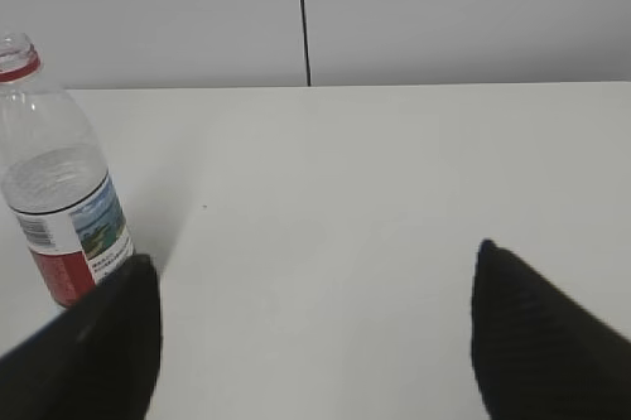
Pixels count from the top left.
Robot self-check: advance 100 millimeters in gripper direction; still short of the bottle? -> yes
Where's the bottle relative to the claw, left or right? -> left
